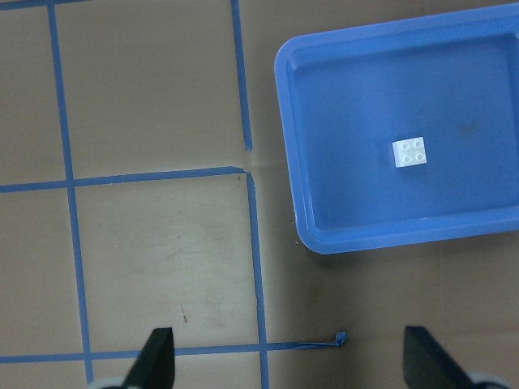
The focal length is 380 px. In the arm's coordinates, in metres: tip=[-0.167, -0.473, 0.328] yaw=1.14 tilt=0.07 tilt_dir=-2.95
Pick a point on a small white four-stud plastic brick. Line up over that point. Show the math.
Small white four-stud plastic brick: at (409, 150)
Spot straight below the gripper: (281, 226)
Offset right in the picture ≈ 0.158 m
Offset up in the picture ≈ 0.098 m
Picture right, in the arm's axes = (cos(yaw), sin(yaw)) = (cos(1.14), sin(1.14)) = (0.418, 0.909)
Picture up, in the arm's axes = (-sin(yaw), cos(yaw)) = (-0.909, 0.418)
Move = offset right × picture right + offset up × picture up = 0.158 × (0.418, 0.909) + 0.098 × (-0.909, 0.418) = (-0.023, 0.185) m
Target = tip + move = (-0.167, -0.473) + (-0.023, 0.185) = (-0.190, -0.288) m
Distance to move = √((-0.023)² + 0.185²) = 0.186 m
Already lined up (within 0.02 m)? 0.186 ≥ 0.02, so no
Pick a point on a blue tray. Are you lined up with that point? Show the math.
Blue tray: at (361, 89)
Spot straight below the gripper: (281, 226)
Offset right in the picture ≈ 0.102 m
Offset up in the picture ≈ 0.177 m
Picture right, in the arm's axes = (cos(yaw), sin(yaw)) = (cos(1.14), sin(1.14)) = (0.418, 0.909)
Picture up, in the arm's axes = (-sin(yaw), cos(yaw)) = (-0.909, 0.418)
Move = offset right × picture right + offset up × picture up = 0.102 × (0.418, 0.909) + 0.177 × (-0.909, 0.418) = (-0.118, 0.167) m
Target = tip + move = (-0.167, -0.473) + (-0.118, 0.167) = (-0.285, -0.306) m
Distance to move = √((-0.118)² + 0.167²) = 0.204 m
Lined up (within 0.02 m)? 0.204 ≥ 0.02, so no
